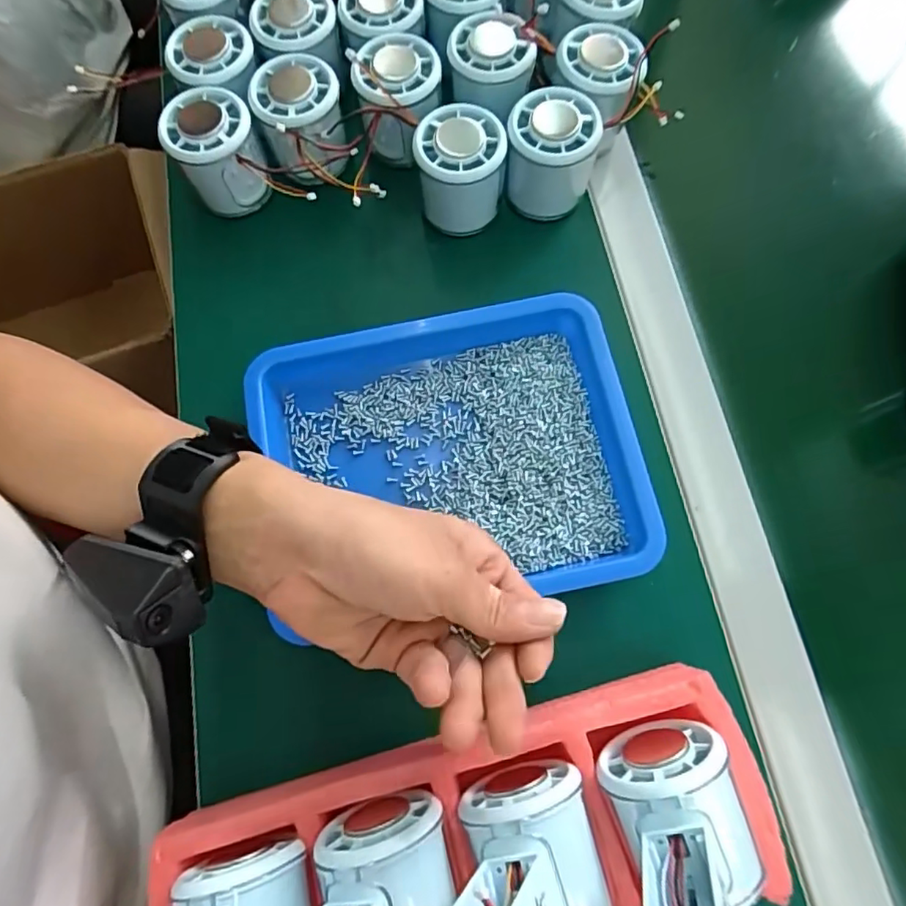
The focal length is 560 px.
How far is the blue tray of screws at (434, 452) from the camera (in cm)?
33.3
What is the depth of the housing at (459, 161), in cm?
37.3
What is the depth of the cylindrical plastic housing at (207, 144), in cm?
38.2
